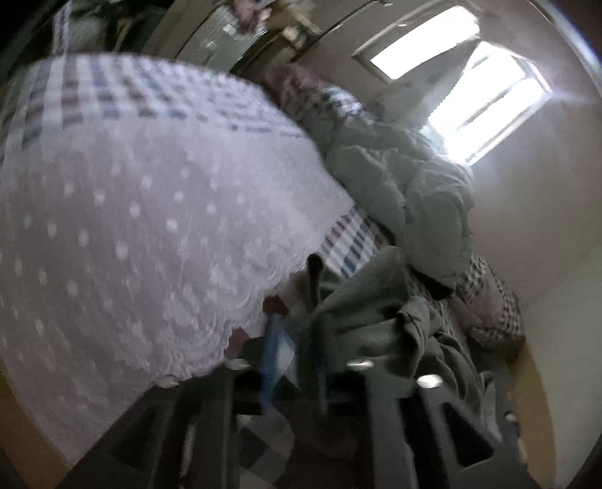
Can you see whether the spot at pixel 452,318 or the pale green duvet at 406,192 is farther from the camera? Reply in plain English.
The spot at pixel 452,318.
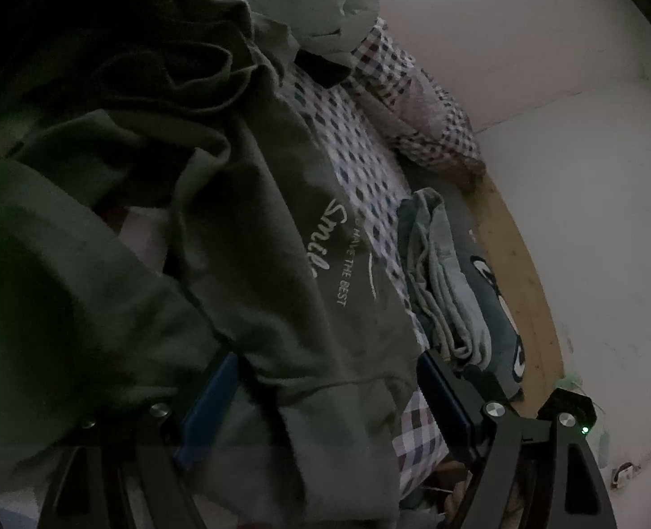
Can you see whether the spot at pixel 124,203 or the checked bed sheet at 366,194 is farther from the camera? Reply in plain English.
The checked bed sheet at 366,194.
